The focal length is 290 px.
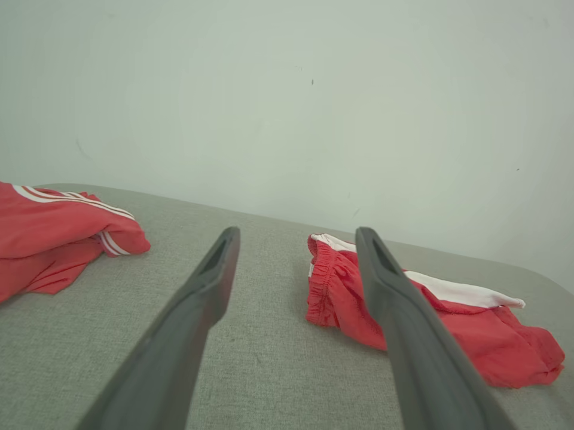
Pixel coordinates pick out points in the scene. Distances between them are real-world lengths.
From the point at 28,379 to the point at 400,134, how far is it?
0.652 meters

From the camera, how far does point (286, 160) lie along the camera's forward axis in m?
0.596

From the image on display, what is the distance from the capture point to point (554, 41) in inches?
22.95

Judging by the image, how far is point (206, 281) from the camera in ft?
0.257

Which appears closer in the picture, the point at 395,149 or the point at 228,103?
the point at 228,103

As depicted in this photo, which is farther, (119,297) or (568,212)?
(568,212)

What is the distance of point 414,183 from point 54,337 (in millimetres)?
666

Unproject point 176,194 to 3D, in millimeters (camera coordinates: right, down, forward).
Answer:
(-223, -41, 590)

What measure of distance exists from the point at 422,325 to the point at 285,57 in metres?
0.555

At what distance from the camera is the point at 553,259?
2.721 ft

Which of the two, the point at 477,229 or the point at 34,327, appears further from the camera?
the point at 477,229

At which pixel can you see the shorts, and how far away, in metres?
(485, 334), 0.273 metres

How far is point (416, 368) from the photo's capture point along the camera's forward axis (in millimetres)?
60

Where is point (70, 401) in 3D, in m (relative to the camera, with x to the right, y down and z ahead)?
(-0.136, 0.117, 0.180)

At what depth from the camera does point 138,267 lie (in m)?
0.292

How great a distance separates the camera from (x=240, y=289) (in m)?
0.298

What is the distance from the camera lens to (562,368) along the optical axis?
29.3cm

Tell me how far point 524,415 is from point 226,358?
0.276 meters
